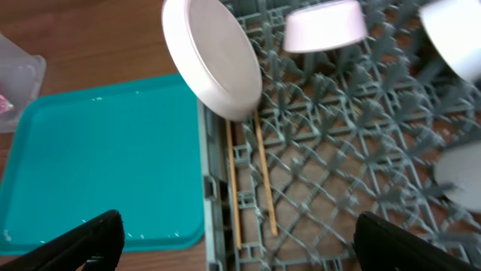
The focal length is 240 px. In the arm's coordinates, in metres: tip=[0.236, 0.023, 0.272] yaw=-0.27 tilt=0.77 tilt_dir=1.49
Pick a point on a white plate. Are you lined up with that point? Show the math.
White plate: at (214, 56)
Where the gripper would land, going straight down: (273, 218)
Gap right in the image ≈ -0.055 m
Gap up in the image ≈ 0.182 m
Image right, in the arm's axes = (cos(yaw), sin(yaw)) = (cos(-0.27), sin(-0.27)) = (0.964, -0.267)
Image up, in the arm's axes = (-sin(yaw), cos(yaw)) = (0.267, 0.964)
Move = gap right × image right + gap up × image up = -0.055 × (0.964, -0.267) + 0.182 × (0.267, 0.964) = (-0.004, 0.190) m
Target = tip + move = (0.236, 0.023) + (-0.004, 0.190) = (0.232, 0.213) m
Distance to move = √((-0.004)² + 0.190²) = 0.190 m
Lined up (within 0.02 m)? 0.190 ≥ 0.02, so no
